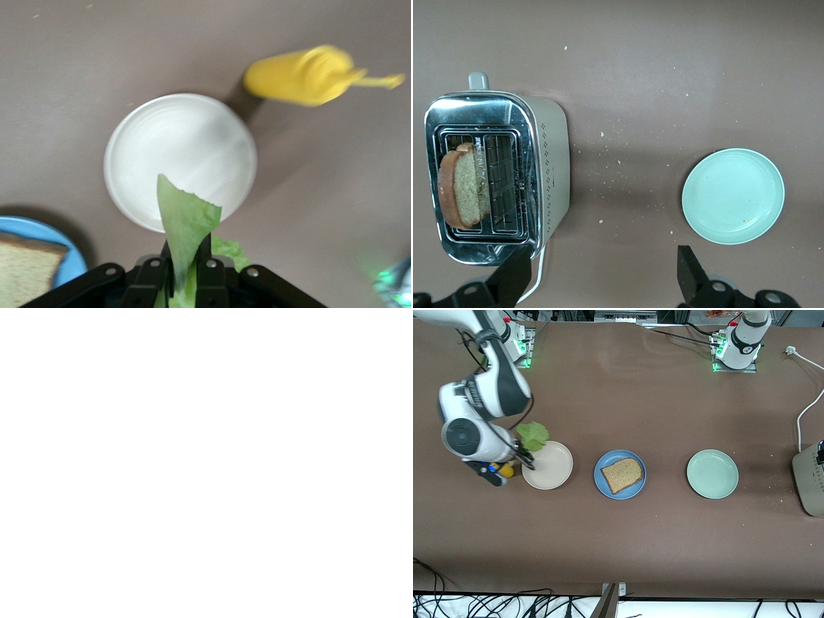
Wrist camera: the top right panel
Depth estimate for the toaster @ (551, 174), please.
Roughly 380 millimetres
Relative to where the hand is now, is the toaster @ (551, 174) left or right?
Left
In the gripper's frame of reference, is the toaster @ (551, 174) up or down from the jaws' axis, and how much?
17 millimetres up
